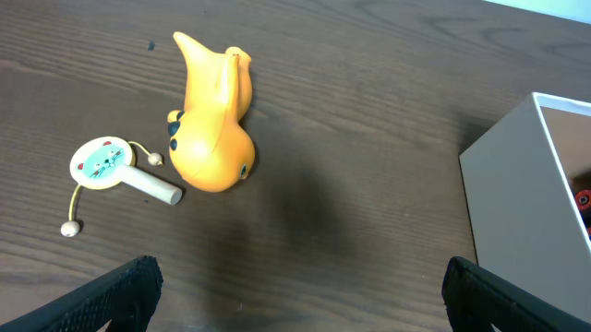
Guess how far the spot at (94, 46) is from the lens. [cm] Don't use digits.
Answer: thirty-three centimetres
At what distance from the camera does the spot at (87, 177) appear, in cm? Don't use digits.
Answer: twenty-five centimetres
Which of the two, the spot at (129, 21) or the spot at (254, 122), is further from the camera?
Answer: the spot at (129, 21)
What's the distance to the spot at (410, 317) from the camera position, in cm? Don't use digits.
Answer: twenty-four centimetres
